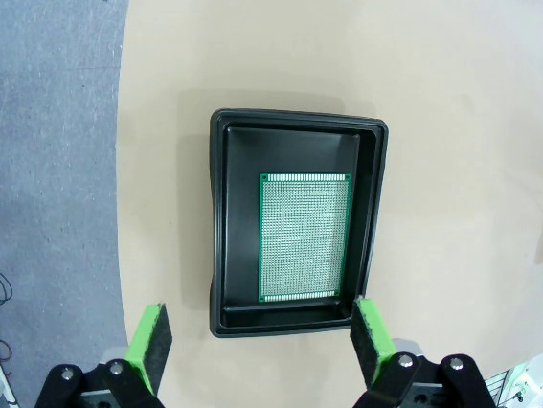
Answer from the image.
Prompt: The spot at pixel (372, 181) — depth?
Response: 0.275 m

Prompt: I need to know which is nearer the camera, the spot at pixel (519, 360) or the spot at pixel (502, 34).
Response: the spot at pixel (502, 34)

Prompt: What's the depth to the spot at pixel (457, 138)?
Response: 0.316 m

Prompt: So how far is the spot at pixel (372, 181) from the spot at pixel (519, 360)?
Response: 0.513 m

Prompt: Which object has the greater depth, the spot at pixel (455, 371) or the spot at pixel (272, 254)?
Response: the spot at pixel (272, 254)

Prompt: So how far away from us is the spot at pixel (375, 282) in this picture?
Response: 0.335 m

